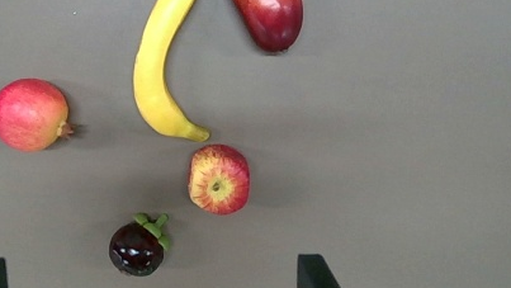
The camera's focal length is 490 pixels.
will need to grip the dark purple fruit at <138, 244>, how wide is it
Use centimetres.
about 6.6 centimetres

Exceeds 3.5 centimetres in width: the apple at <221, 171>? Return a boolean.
true

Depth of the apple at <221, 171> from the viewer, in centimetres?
about 50.2 centimetres

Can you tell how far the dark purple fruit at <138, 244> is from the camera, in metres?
about 0.531 metres

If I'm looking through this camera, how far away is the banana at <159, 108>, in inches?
about 20.7 inches

